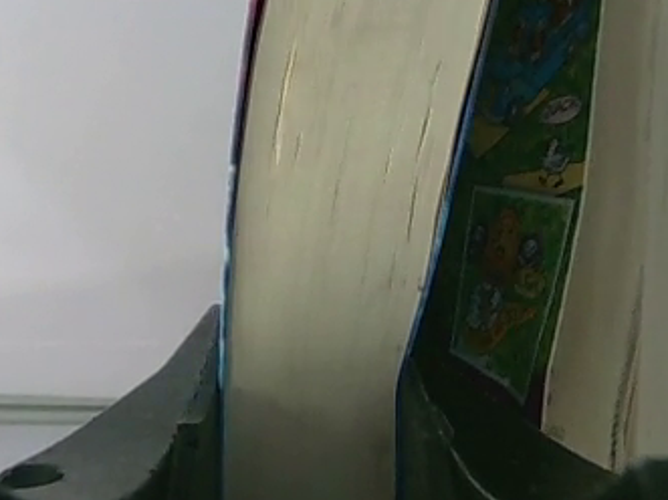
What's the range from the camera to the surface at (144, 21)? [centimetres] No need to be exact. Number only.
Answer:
41
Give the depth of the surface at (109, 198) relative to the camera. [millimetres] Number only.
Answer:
571
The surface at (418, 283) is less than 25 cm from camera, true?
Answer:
Yes.
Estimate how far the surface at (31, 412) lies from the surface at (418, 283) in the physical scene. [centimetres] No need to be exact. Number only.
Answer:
97
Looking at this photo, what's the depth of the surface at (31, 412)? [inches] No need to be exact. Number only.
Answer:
38
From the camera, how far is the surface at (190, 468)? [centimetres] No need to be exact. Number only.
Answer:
8
